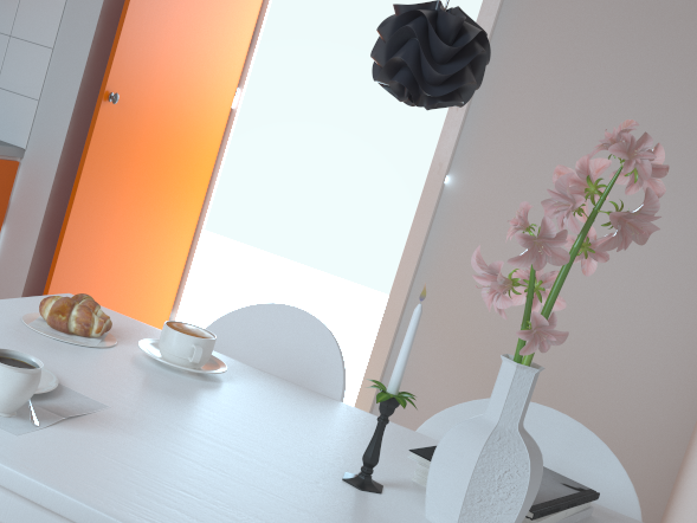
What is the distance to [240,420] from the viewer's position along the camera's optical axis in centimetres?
159

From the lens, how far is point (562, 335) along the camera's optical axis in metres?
1.37

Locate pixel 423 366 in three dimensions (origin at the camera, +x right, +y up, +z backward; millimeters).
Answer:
(287, -407, -4146)

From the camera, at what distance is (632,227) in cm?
135

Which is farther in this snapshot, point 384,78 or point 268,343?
point 268,343

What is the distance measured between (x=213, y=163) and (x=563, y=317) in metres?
1.52

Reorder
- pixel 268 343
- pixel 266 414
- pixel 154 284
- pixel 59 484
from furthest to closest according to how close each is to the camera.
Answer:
pixel 154 284 → pixel 268 343 → pixel 266 414 → pixel 59 484

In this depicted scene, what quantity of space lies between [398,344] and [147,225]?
3.57ft

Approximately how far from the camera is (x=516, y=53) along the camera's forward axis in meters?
4.02

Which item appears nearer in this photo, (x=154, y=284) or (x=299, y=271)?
(x=154, y=284)

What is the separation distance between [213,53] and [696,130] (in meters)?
1.80

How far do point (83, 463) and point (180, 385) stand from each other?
0.45 meters

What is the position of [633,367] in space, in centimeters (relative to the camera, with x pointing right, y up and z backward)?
(103, -38, -392)

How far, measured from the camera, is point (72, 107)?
3.54 m

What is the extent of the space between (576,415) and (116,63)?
210cm

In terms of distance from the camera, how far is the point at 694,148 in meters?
3.85

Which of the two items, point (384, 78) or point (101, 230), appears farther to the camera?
point (101, 230)

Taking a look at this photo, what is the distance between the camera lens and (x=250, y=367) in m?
1.93

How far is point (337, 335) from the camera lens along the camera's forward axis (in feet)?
42.0

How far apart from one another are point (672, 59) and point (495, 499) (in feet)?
9.40

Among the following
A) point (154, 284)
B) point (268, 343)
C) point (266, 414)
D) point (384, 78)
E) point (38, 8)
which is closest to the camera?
point (384, 78)

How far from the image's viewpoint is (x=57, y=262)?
3.56m

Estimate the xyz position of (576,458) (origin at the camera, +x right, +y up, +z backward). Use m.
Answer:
(0.39, -0.34, -1.88)
